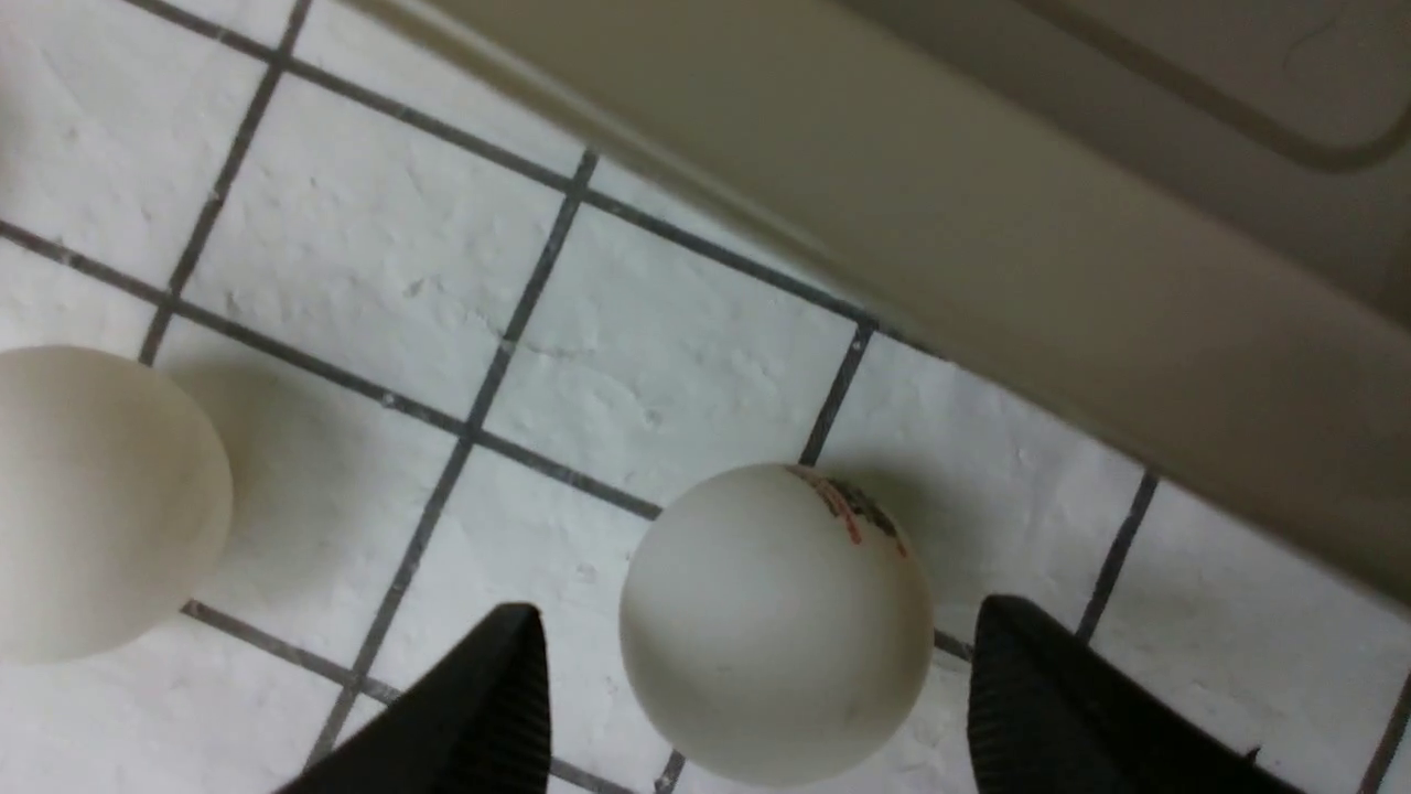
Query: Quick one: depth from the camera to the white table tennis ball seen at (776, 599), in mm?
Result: approx. 112 mm
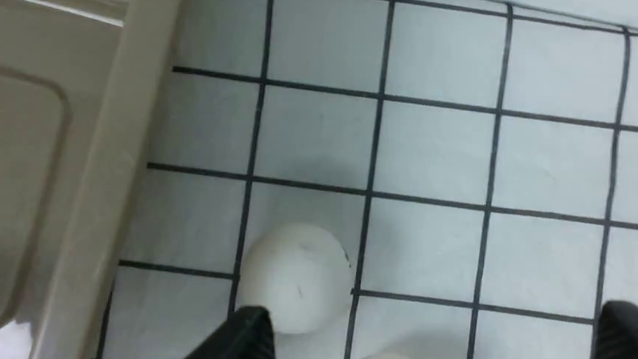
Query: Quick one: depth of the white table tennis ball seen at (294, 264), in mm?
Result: approx. 229 mm
